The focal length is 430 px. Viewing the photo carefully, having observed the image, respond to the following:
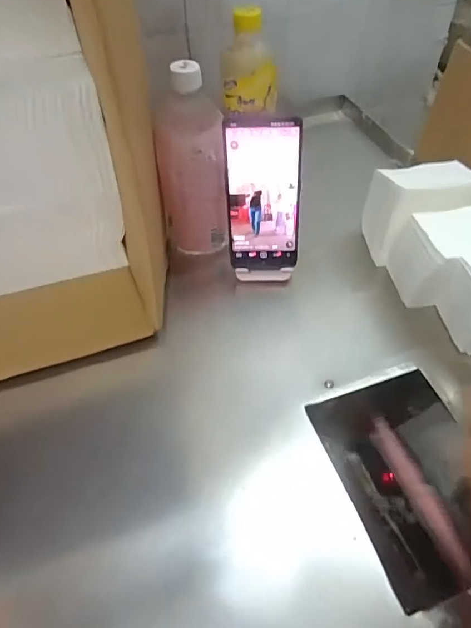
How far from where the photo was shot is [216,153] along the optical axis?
0.446 m

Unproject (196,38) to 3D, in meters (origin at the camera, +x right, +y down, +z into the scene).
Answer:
(-0.053, -0.390, 0.620)

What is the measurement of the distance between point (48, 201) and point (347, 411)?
413 mm

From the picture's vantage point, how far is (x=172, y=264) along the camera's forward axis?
0.560 m

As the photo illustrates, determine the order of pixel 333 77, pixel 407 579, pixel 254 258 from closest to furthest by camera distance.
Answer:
1. pixel 407 579
2. pixel 254 258
3. pixel 333 77

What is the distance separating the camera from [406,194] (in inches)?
17.30

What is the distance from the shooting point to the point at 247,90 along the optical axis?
1.638 ft

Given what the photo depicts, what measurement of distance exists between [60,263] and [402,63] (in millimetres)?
660

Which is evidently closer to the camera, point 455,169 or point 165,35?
point 455,169

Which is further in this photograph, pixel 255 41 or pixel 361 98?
pixel 361 98

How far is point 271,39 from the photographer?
649 millimetres

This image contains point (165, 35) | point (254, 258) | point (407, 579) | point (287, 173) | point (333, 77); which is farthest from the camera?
point (333, 77)

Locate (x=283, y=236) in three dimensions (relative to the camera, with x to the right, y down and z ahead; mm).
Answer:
(55, -86, 476)

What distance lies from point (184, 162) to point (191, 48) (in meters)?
0.288

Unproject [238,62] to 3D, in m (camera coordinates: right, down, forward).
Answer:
(0.005, -0.277, 0.482)

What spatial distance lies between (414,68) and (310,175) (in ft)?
1.132

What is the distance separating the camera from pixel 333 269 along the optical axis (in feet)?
1.698

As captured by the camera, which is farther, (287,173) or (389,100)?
(389,100)

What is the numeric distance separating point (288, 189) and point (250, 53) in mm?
165

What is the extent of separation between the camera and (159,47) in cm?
60.7

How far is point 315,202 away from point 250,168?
166mm

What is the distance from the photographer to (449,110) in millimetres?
522

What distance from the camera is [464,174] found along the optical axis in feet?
1.495
